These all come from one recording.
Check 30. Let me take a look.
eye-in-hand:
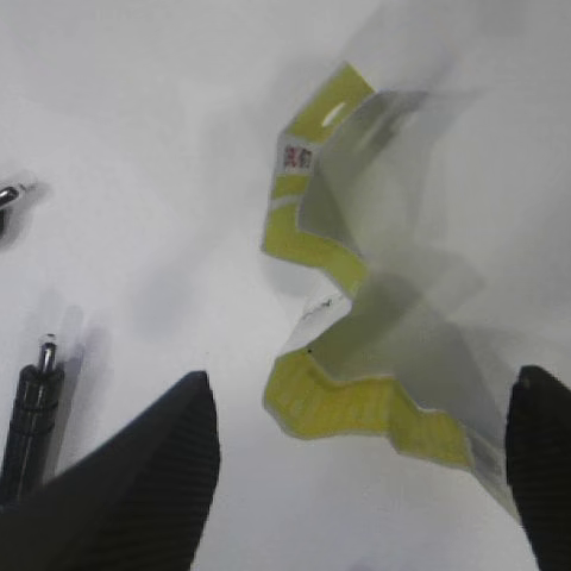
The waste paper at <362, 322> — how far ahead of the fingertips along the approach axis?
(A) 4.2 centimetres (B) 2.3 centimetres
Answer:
(A)
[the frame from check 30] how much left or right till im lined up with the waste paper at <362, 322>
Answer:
0.2 centimetres to the right
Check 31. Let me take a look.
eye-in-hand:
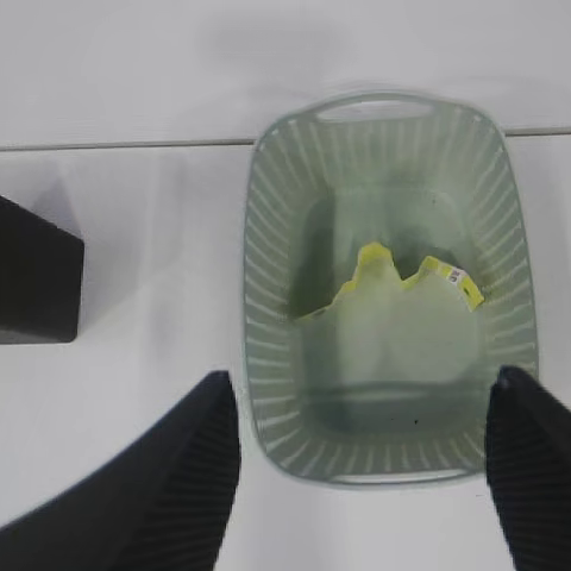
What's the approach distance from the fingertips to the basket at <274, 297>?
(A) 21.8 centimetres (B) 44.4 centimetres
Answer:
(A)
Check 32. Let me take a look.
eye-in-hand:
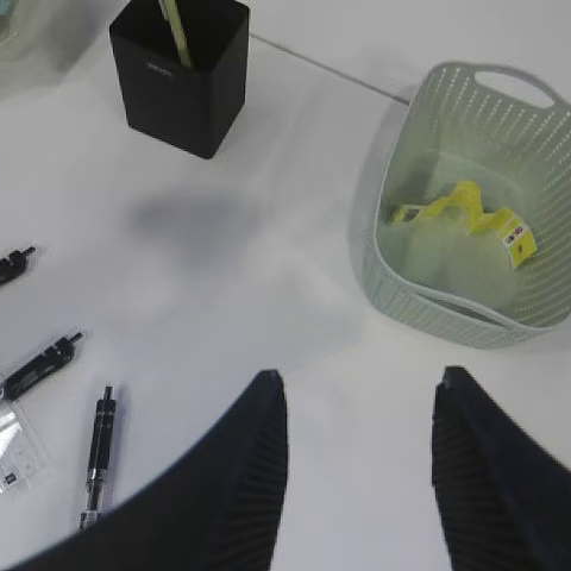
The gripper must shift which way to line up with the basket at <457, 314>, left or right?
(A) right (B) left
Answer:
(A)
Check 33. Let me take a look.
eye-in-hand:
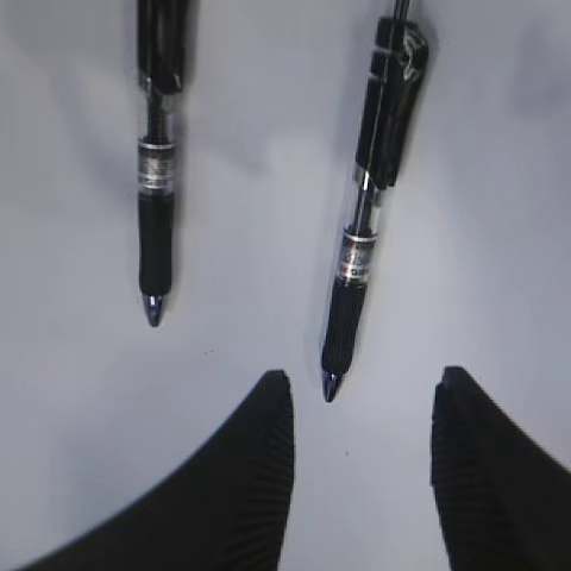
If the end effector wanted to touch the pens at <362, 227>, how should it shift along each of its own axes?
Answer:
0.3 centimetres to the right / 0.6 centimetres up / 7.7 centimetres forward
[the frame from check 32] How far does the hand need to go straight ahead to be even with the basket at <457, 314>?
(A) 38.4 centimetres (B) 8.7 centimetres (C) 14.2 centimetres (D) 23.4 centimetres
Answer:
(D)
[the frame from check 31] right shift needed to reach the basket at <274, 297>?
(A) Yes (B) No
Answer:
(B)
